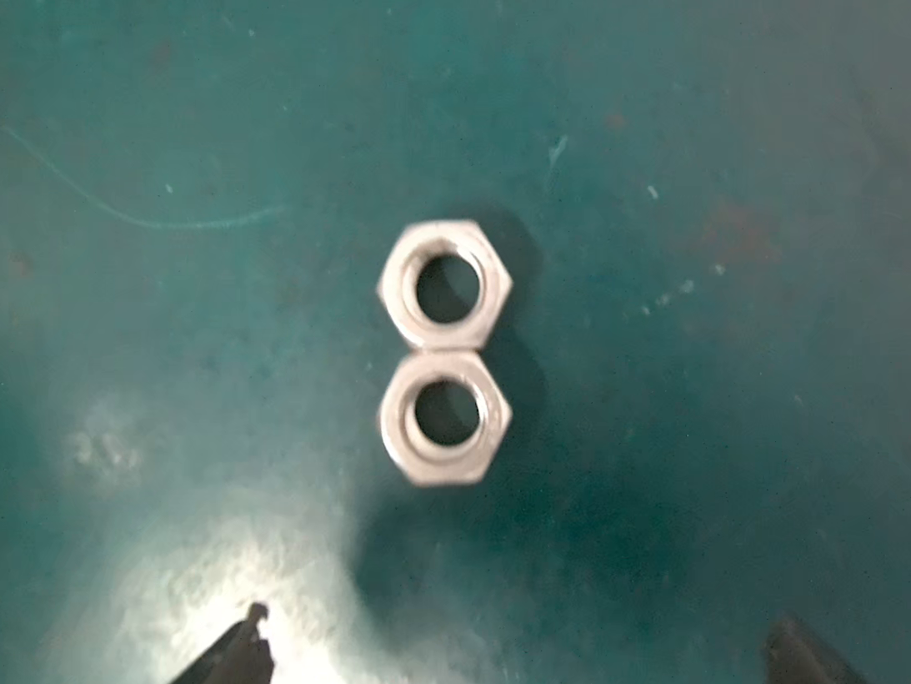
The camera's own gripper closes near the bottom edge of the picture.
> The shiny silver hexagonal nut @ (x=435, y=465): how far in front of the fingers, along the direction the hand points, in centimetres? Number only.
2.5
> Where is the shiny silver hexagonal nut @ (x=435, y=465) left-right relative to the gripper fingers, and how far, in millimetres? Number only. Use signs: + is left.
12
